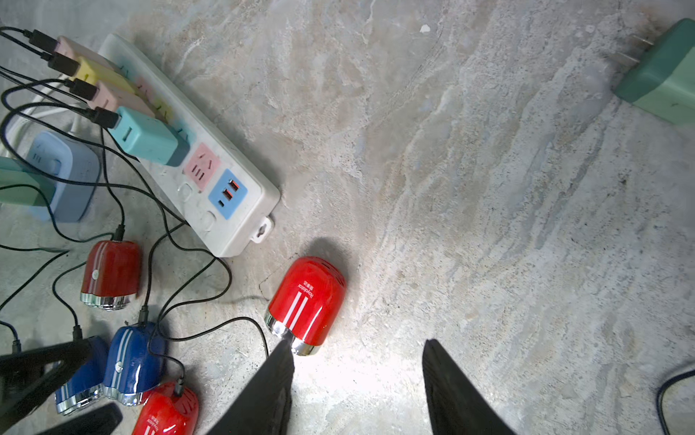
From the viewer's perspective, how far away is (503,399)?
7.12 inches

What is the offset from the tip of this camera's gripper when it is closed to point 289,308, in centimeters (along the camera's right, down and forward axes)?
(-5.2, 2.0, 10.1)

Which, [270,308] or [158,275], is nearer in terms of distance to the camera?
[270,308]

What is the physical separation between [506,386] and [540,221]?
0.387ft

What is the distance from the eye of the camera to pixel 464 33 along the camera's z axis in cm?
21.3

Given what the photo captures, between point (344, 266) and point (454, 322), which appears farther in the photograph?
point (344, 266)

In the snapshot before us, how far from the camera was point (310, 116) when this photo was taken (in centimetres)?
24.6

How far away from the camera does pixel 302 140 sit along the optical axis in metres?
0.246

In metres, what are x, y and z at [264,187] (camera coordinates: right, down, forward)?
(-0.081, -0.023, 0.222)

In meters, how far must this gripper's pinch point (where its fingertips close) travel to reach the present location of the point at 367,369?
0.135

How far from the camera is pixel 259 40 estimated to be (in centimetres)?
27.2

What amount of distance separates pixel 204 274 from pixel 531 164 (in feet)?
1.050

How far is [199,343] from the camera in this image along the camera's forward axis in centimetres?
25.4

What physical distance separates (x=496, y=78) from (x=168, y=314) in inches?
15.30

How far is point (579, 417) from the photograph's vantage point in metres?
0.168

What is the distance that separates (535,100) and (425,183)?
10.2 centimetres

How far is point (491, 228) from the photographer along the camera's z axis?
193 millimetres

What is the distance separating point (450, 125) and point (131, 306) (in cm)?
39.2

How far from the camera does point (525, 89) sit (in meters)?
0.196

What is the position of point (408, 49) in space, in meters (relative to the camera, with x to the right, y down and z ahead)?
(0.050, -0.142, 0.225)

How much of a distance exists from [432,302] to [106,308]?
0.338 m

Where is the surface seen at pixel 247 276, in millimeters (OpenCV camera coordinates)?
(-107, 59, 247)

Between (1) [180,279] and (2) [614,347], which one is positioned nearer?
(2) [614,347]

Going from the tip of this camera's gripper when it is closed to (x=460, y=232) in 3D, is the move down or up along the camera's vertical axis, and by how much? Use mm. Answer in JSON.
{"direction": "up", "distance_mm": 37}

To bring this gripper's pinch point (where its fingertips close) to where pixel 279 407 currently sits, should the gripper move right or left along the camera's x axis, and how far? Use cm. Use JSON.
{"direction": "left", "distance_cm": 2.6}
